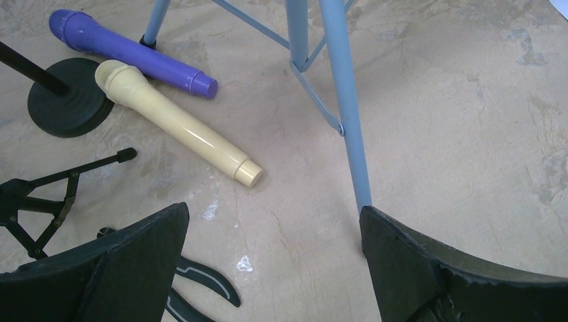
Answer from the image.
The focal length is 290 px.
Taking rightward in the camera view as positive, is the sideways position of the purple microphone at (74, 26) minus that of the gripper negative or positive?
negative

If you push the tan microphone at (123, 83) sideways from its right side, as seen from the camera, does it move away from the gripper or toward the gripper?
away from the gripper

